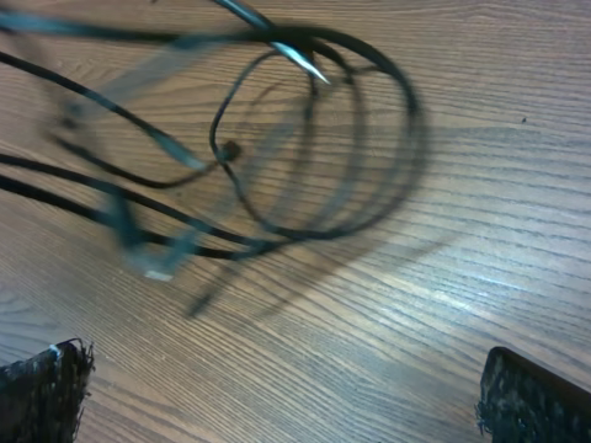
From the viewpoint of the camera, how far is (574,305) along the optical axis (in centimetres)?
23.3

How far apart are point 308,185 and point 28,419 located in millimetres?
264

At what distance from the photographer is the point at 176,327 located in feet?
1.14

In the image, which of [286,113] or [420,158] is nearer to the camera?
[420,158]

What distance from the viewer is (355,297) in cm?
28.7

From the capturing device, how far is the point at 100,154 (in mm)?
435

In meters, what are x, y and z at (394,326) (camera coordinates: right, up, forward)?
(0.067, -0.071, 0.272)

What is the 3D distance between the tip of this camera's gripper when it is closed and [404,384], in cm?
19.6

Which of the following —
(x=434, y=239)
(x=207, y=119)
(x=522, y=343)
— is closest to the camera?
(x=522, y=343)

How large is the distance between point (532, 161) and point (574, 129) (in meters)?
0.03

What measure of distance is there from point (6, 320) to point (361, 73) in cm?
46.5

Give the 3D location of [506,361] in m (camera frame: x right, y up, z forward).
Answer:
(0.045, -0.030, 0.086)

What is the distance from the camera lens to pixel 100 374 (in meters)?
0.37

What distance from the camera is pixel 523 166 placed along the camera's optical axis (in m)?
0.26

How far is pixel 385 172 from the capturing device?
0.972ft

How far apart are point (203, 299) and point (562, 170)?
0.28m

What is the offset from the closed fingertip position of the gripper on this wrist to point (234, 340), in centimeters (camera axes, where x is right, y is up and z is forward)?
(-4.7, -6.1, 22.6)

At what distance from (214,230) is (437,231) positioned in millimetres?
184

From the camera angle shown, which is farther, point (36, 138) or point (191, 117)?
point (36, 138)

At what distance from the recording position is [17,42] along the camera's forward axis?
56.5cm

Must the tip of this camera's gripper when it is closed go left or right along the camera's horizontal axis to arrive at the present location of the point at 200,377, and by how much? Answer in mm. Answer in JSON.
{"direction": "left", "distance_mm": 77}

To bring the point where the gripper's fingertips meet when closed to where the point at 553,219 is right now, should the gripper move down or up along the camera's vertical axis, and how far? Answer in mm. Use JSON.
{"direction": "up", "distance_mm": 35}

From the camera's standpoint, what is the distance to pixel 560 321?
0.768 ft

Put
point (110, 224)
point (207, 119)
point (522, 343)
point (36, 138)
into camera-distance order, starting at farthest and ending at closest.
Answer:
point (36, 138) > point (110, 224) > point (207, 119) > point (522, 343)

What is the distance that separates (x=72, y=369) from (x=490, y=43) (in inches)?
12.41

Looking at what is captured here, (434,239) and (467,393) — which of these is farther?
(434,239)

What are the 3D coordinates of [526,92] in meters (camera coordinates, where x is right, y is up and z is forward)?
(0.154, 0.086, 0.267)
